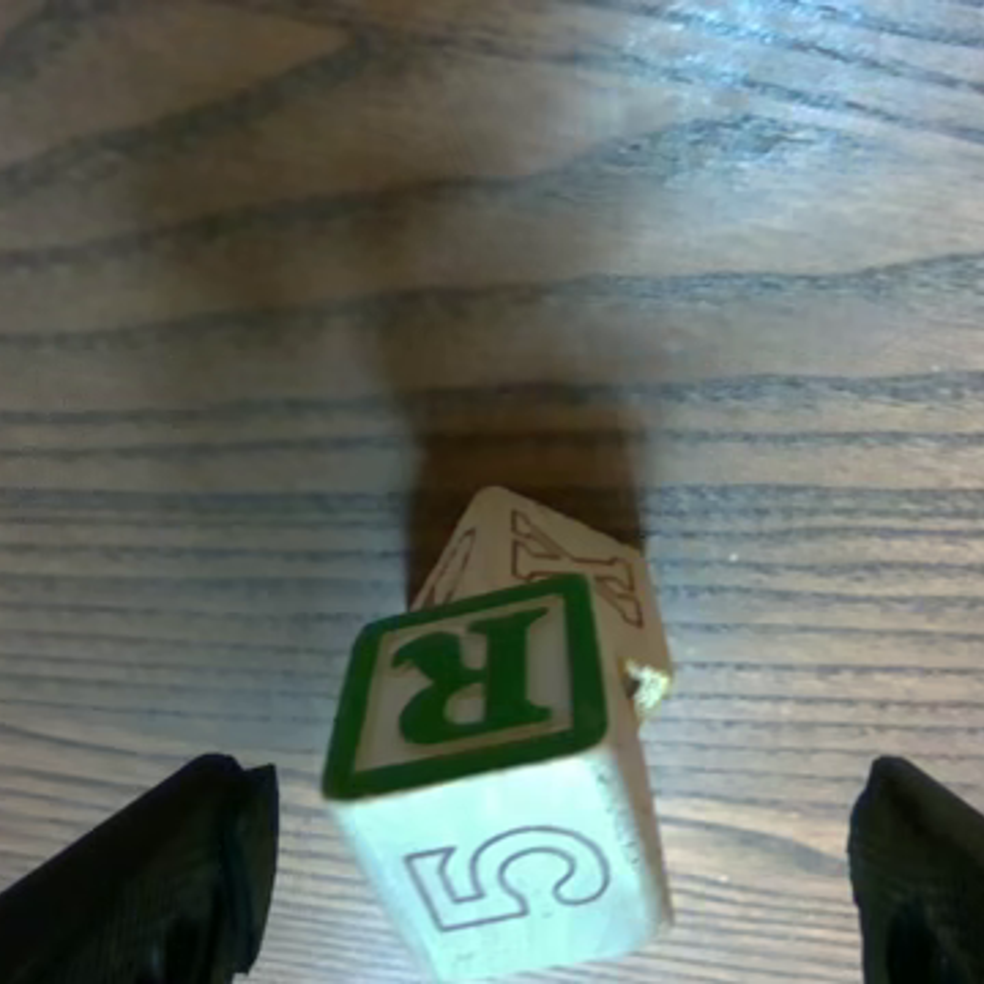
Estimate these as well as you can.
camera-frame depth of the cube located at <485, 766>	8cm.
